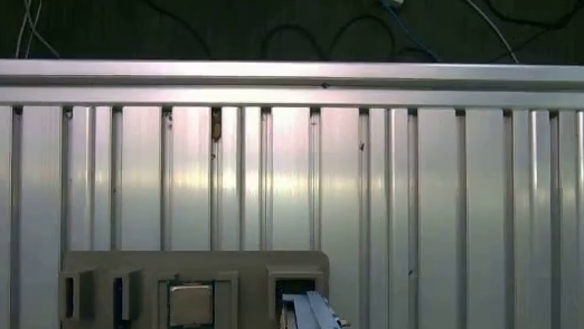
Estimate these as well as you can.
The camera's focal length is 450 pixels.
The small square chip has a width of 0.033 m.
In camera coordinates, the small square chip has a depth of 0.338 m.
